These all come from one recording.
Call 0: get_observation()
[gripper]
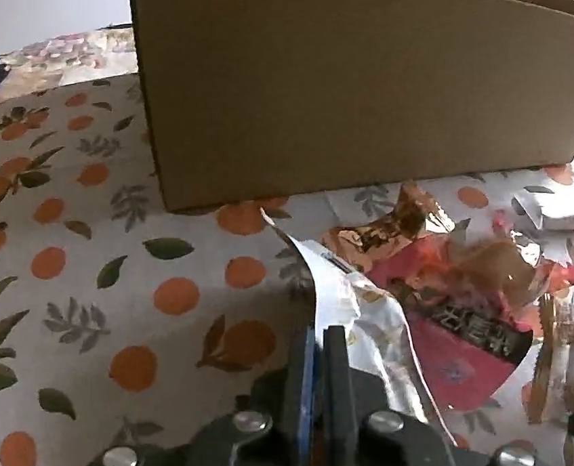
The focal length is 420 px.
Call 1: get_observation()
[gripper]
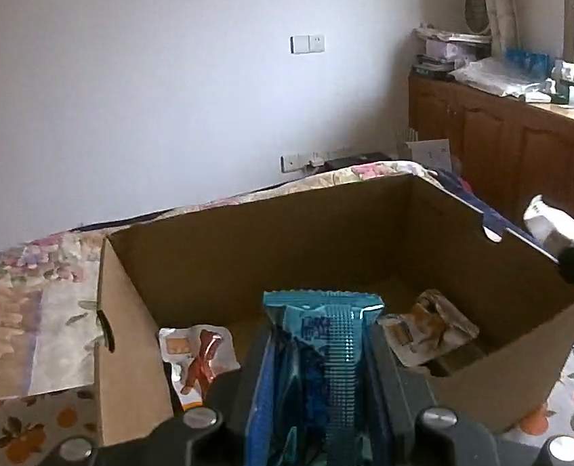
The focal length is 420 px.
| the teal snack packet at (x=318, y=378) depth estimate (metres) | 0.108 |
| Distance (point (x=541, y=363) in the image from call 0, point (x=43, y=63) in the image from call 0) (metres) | 1.143 |
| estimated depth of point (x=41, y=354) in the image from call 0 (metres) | 0.159 |
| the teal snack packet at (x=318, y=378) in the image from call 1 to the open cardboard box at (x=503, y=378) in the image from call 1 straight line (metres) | 0.158 |
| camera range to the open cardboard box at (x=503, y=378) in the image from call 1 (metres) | 0.207 |
